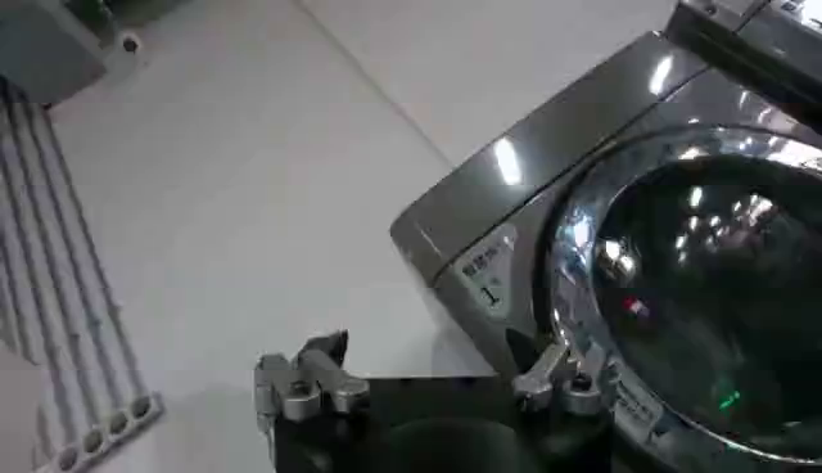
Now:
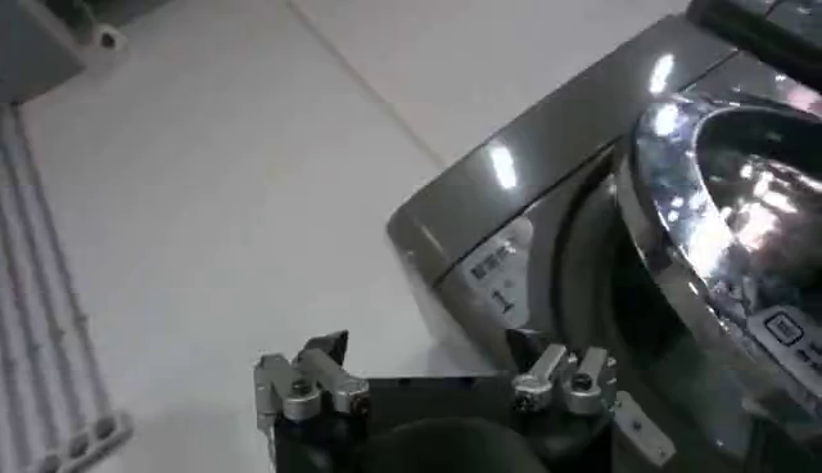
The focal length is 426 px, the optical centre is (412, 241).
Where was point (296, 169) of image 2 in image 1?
[308, 167]
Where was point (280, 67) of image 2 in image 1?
[292, 68]
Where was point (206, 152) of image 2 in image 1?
[223, 152]
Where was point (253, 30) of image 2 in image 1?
[265, 32]
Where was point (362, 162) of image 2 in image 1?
[371, 160]
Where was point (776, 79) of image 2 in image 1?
[741, 94]
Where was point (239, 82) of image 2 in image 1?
[253, 84]
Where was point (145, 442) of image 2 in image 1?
[176, 421]
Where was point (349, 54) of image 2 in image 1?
[358, 55]
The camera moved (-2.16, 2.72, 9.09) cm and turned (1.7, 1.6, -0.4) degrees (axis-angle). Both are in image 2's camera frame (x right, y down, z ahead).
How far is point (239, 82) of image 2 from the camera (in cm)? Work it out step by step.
Same point in image 1: (253, 84)
Lens distortion: small
Without the rotation = (253, 84) rotated by (-1.7, -1.6, 0.4) degrees = (242, 95)
Parallax in y = 95 − 82 = 13 px
Pixels from centre = 95 − 241 = -146 px
Depth = (focal length × move down − pixels from centre × move ahead) ÷ parallax = (426 × 2.72 − (-146) × 9.09) ÷ 13 = (1158.72 − (-1327.14)) ÷ 13 = 2485.86 ÷ 13 = 191.2 cm
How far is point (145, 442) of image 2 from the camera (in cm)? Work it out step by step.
Same point in image 1: (176, 421)
Lens distortion: small
Without the rotation = (176, 421) rotated by (-1.7, -1.6, 0.4) degrees = (156, 437)
Parallax in x = 156 − 145 = 11 px
Pixels from centre = 156 − 412 = -256 px
Depth = (focal length × move right − pixels from centre × move ahead) ÷ parallax = (426 × (-2.16) − (-256) × 9.09) ÷ 11 = (-920.16 − (-2327.04)) ÷ 11 = 1406.88 ÷ 11 = 127.9 cm
